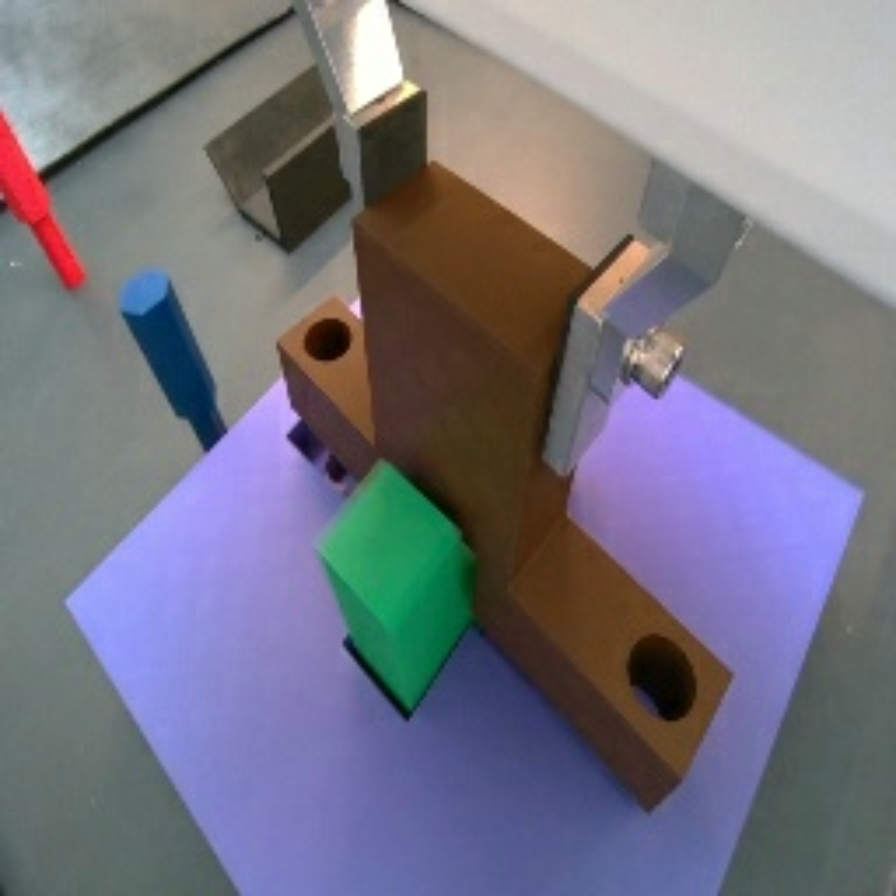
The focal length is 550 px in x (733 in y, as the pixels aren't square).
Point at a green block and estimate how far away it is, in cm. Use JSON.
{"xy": [397, 586], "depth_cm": 15.3}
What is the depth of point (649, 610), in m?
0.17
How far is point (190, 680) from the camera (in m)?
0.20
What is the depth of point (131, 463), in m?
0.32
